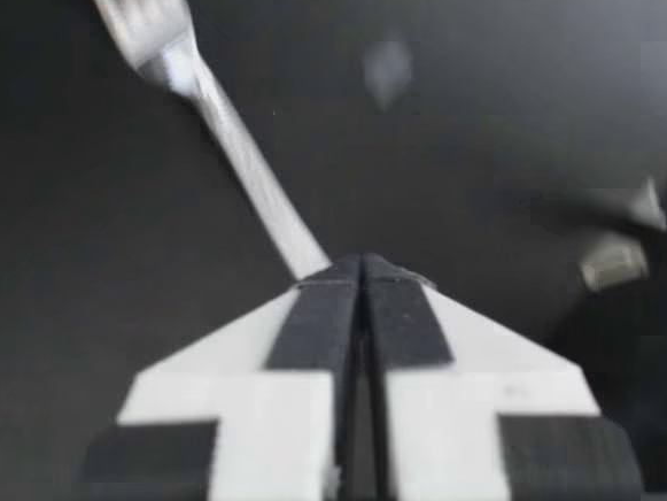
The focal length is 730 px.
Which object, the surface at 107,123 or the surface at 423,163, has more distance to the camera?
the surface at 423,163
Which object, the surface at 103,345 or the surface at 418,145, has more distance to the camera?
the surface at 418,145
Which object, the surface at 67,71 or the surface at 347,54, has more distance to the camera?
the surface at 347,54
